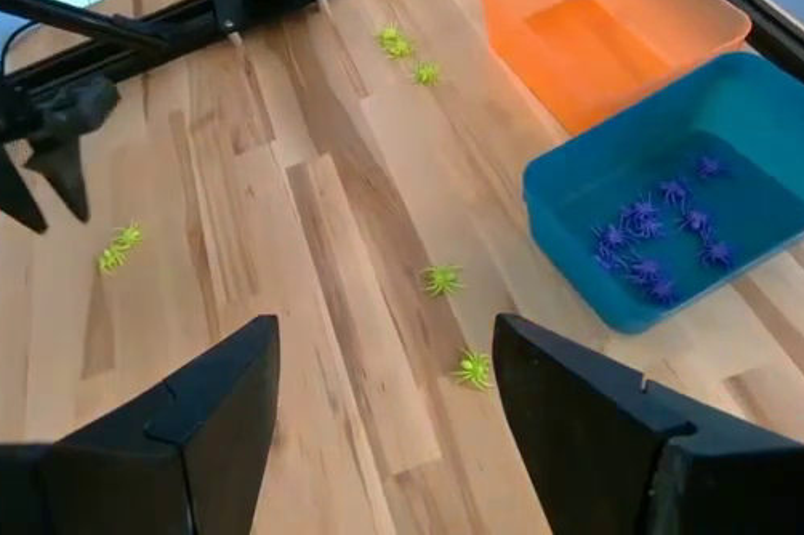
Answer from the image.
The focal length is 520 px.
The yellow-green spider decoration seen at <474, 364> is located 269 millimetres from the end effector's fingertips.
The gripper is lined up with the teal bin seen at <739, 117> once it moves 277 millimetres right and 12 millimetres up.
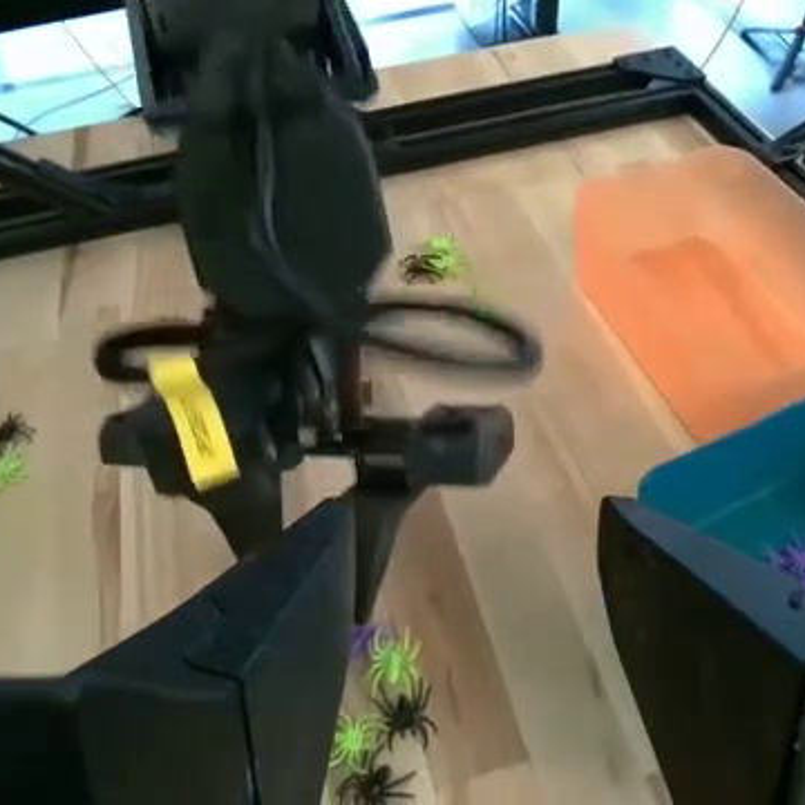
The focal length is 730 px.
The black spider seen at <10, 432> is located 430 millimetres from the end effector's fingertips.
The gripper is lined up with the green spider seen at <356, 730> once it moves 39 millimetres left and 196 millimetres down.
